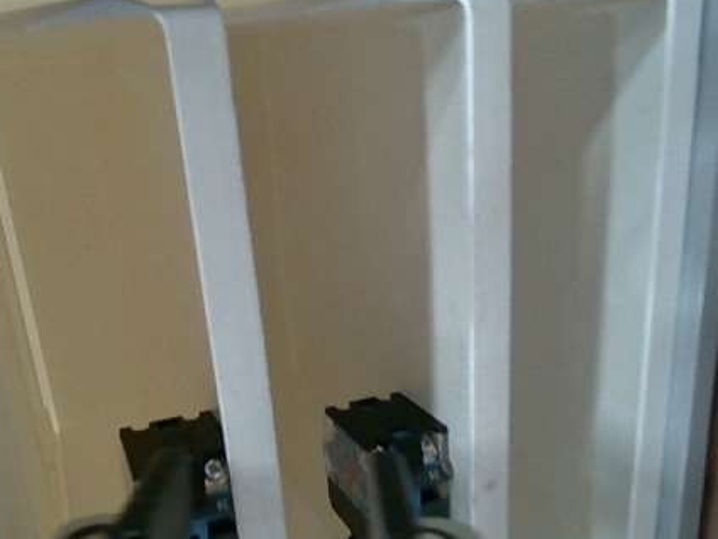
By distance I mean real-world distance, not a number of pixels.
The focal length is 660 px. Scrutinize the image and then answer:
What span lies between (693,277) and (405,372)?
0.09m

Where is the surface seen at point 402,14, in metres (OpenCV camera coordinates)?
(0.011, -0.066, 0.170)

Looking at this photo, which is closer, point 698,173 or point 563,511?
point 698,173

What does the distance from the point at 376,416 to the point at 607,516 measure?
95mm

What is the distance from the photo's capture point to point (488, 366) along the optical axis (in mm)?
176

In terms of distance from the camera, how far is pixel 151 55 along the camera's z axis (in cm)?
15.6

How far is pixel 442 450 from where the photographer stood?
202 millimetres

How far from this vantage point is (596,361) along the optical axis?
233 mm

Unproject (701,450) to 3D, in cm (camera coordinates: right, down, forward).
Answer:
(11.1, 5.9, 22.1)

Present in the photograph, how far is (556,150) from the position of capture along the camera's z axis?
226 mm

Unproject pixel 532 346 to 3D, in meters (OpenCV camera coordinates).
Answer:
(0.067, 0.030, 0.258)

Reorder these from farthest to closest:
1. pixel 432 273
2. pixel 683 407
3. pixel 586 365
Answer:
pixel 586 365 > pixel 683 407 > pixel 432 273

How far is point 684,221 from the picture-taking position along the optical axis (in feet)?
0.66

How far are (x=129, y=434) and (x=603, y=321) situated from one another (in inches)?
6.23

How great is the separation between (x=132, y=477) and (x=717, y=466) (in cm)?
18.7

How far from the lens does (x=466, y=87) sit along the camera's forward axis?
154 mm

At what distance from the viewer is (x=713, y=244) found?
201 millimetres

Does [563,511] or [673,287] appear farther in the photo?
[563,511]

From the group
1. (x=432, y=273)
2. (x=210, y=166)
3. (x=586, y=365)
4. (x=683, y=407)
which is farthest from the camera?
(x=586, y=365)

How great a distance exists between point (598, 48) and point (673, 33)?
21mm

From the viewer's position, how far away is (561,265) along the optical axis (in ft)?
0.78

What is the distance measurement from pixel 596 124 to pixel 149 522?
0.17 meters

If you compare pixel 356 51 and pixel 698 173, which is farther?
pixel 356 51
